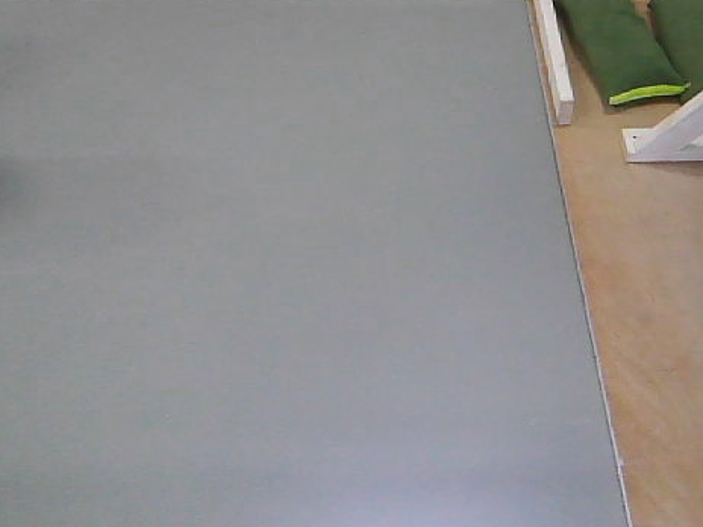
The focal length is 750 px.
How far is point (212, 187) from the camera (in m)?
1.69
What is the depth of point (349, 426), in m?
1.33
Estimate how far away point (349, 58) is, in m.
1.97
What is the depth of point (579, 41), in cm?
192.2
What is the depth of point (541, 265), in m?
1.55
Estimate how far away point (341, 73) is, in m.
1.96
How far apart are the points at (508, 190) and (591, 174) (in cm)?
19.0
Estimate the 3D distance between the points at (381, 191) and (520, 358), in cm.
50.7
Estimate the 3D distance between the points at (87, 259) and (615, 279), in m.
1.10
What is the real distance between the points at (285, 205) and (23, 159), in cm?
65.7
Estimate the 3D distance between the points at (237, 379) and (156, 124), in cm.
75.6
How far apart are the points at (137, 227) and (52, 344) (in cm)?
30.2
